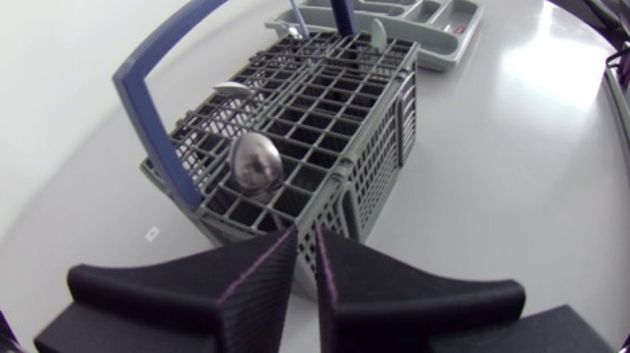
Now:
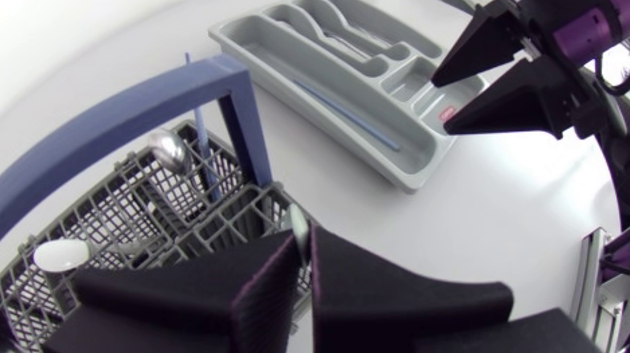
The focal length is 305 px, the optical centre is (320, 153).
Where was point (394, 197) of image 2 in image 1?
[442, 78]
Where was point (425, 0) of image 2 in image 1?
out of view
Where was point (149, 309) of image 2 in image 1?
on the gripper
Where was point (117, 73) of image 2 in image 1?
[193, 77]
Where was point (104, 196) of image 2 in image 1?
[249, 72]
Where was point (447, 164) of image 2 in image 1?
[472, 55]
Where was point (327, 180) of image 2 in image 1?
hidden
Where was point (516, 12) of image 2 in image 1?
out of view
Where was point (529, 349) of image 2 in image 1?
on the gripper
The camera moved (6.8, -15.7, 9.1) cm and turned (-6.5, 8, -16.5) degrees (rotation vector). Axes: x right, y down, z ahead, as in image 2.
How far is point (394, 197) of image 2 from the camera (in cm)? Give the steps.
Match in image 1: (442, 78)
Lens distortion: too large to triangulate
Estimated depth: about 32.6 cm
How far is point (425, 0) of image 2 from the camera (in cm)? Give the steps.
Match in image 1: out of view, so can't triangulate
Estimated depth: about 71.6 cm
